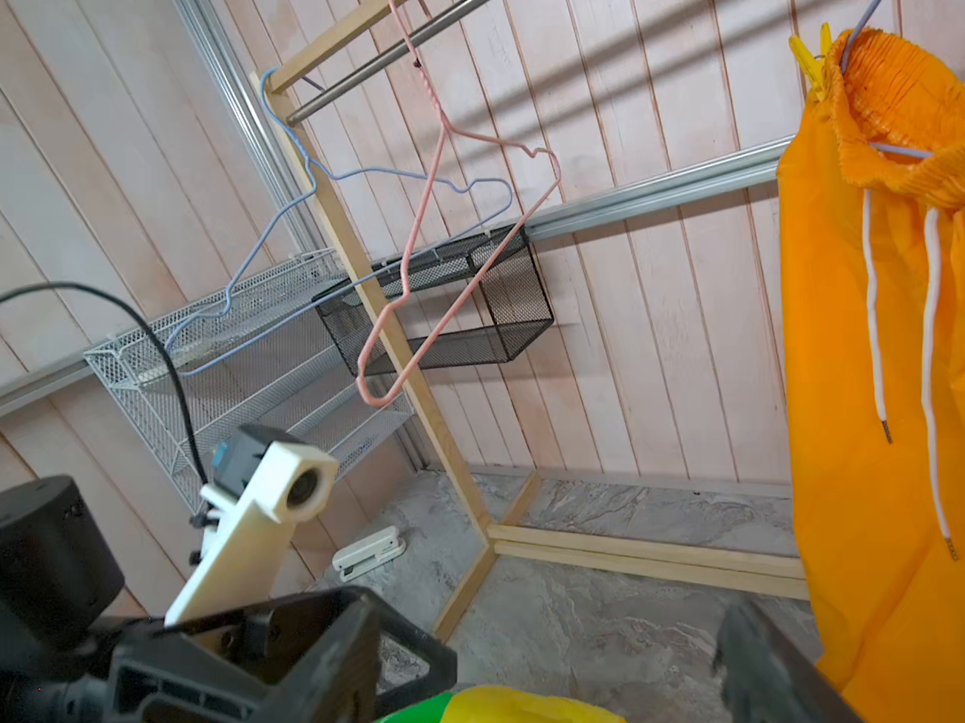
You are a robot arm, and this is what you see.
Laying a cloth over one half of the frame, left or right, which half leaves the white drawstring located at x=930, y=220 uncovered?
left
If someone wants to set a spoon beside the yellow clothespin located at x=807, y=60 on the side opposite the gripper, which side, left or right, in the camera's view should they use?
right
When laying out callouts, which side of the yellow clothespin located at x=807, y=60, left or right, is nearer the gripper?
left
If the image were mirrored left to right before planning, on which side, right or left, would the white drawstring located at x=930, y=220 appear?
left
